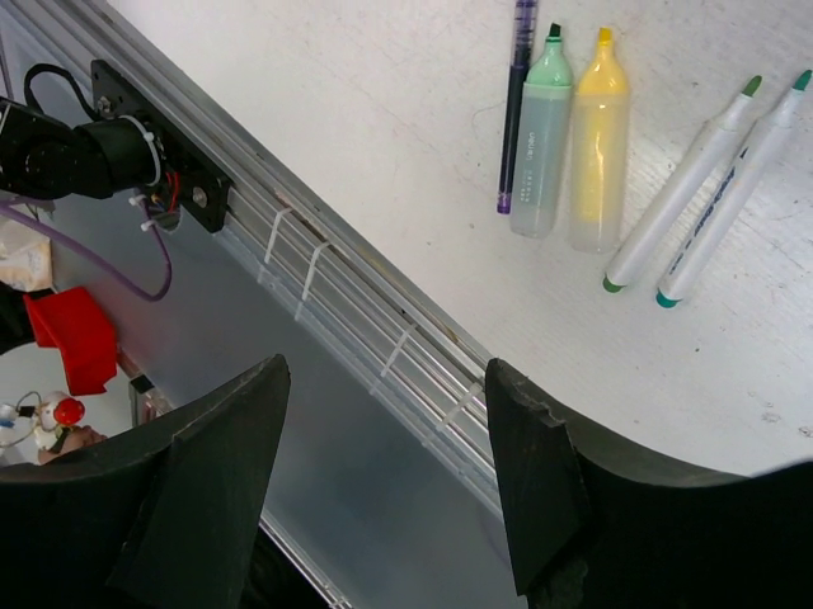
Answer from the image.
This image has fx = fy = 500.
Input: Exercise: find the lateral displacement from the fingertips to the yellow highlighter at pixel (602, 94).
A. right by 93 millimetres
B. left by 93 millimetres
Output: A
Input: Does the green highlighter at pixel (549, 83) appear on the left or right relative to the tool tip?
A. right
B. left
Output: A
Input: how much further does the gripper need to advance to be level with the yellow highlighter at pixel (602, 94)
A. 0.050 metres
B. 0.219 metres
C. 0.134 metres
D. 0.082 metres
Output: C
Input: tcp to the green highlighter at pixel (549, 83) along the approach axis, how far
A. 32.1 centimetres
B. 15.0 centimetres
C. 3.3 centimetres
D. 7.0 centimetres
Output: B
